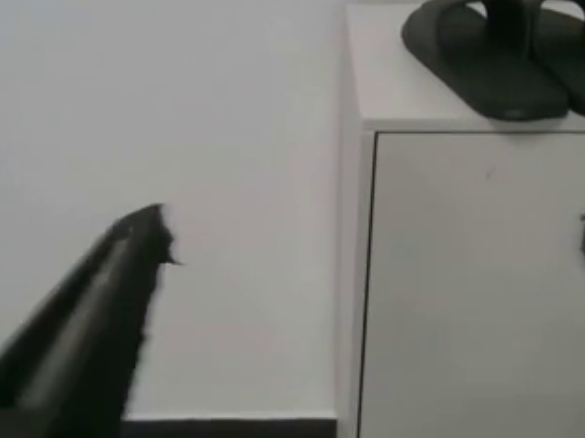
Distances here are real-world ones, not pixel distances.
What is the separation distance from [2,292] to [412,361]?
0.52 m

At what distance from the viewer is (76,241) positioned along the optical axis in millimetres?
705

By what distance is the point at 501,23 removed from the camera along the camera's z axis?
0.42 m

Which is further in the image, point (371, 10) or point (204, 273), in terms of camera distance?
point (204, 273)

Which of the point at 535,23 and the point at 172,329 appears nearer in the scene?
the point at 535,23

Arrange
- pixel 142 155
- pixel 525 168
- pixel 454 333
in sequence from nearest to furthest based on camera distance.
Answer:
1. pixel 525 168
2. pixel 454 333
3. pixel 142 155

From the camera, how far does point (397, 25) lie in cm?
49.5

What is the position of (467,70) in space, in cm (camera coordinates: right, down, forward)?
(10.9, -9.3, 38.4)

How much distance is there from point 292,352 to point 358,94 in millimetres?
498

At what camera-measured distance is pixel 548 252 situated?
0.41m

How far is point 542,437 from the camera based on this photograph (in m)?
0.54

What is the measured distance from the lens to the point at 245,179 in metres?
0.66

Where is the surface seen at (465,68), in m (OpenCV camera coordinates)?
(0.109, -0.095, 0.386)

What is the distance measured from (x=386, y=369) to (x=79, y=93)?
0.39 metres

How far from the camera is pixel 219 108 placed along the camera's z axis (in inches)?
24.29

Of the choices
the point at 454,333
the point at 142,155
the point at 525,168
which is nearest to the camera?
the point at 525,168

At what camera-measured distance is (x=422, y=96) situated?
0.38m

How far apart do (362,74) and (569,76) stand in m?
0.13

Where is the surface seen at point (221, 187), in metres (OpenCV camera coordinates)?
(-0.077, -0.033, 0.666)

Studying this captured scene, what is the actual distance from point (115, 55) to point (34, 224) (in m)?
0.22

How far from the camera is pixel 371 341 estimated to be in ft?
1.50

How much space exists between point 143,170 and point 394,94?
0.35 metres

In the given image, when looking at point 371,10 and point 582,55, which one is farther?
point 371,10
